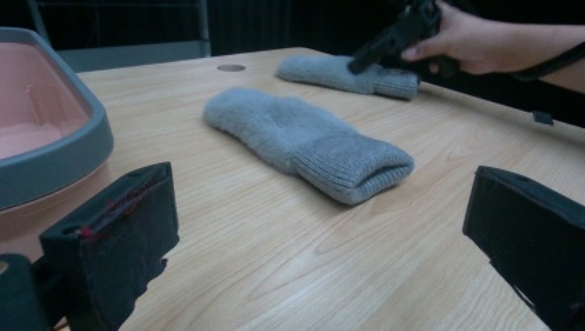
So how much further back is the point at (222, 217) than the point at (156, 195), then?
=> 129 mm
Find the depth of the point at (375, 171).
=> 233 mm
In this picture, how far from the camera is the point at (367, 97)?
=> 445 mm
